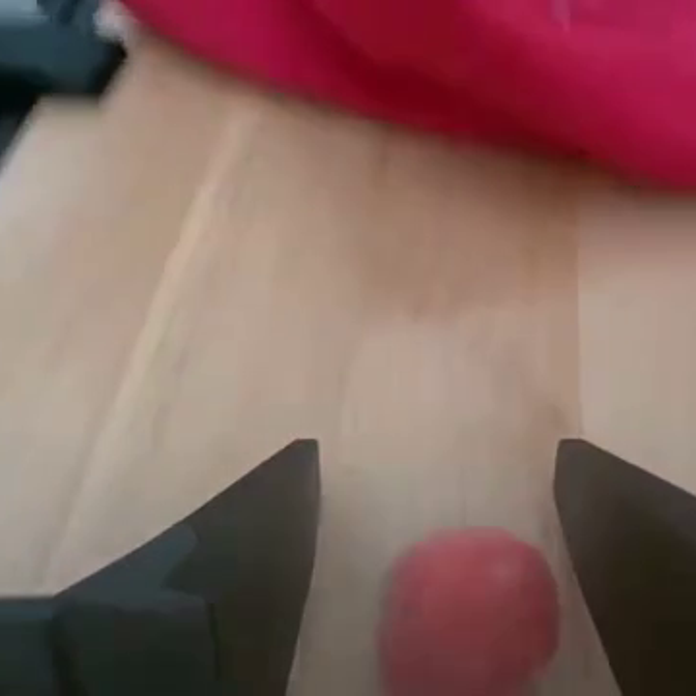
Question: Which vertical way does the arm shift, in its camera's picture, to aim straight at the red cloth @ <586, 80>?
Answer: up

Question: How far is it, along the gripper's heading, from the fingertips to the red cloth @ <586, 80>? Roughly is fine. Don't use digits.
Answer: two inches

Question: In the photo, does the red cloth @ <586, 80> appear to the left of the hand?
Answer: no

